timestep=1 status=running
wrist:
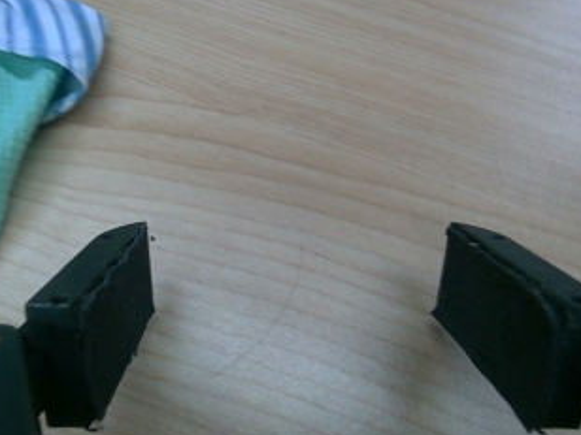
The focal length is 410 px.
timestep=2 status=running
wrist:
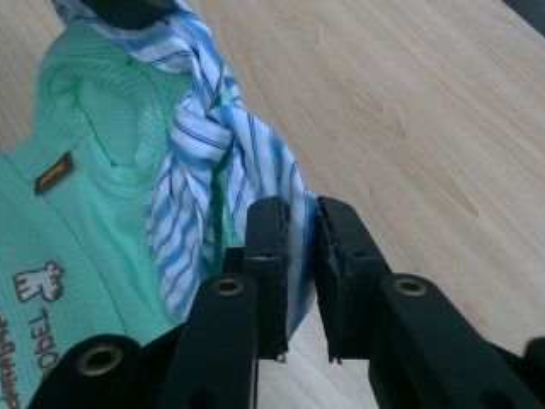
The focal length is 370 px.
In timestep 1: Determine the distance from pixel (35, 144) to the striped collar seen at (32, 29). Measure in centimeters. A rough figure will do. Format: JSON {"value_cm": 4}
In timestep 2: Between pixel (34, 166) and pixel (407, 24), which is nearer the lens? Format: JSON {"value": "pixel (34, 166)"}
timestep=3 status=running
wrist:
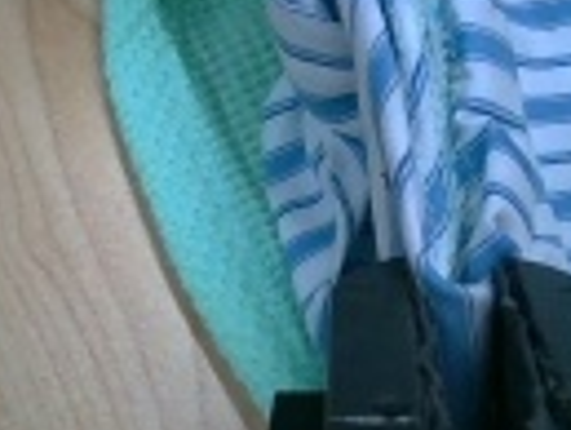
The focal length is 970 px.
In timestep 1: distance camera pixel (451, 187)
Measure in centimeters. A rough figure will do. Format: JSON {"value_cm": 13}
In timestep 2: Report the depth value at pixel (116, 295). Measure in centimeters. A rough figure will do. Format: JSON {"value_cm": 19}
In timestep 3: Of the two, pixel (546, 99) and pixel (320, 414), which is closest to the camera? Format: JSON {"value": "pixel (320, 414)"}
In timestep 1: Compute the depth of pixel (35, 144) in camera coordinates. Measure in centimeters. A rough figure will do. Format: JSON {"value_cm": 12}
